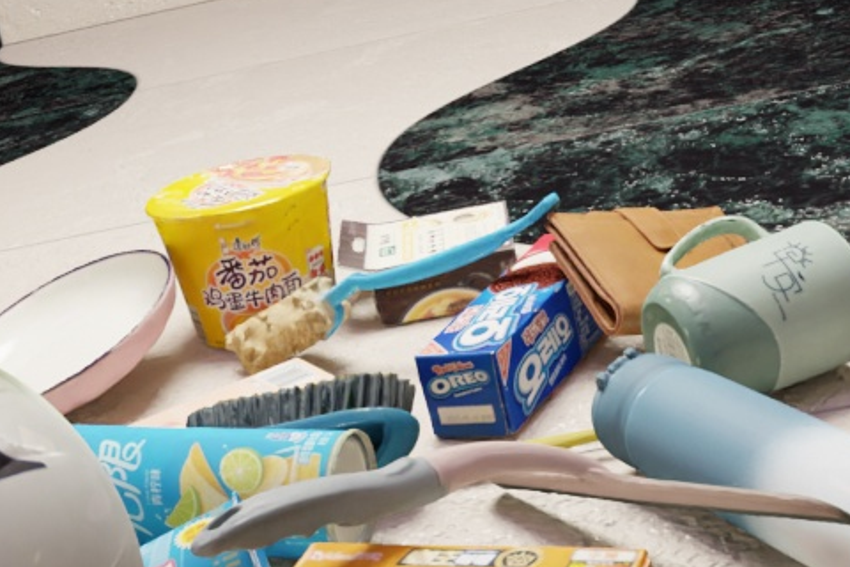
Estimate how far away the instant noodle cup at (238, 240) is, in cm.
119.2
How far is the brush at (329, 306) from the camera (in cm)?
106.4
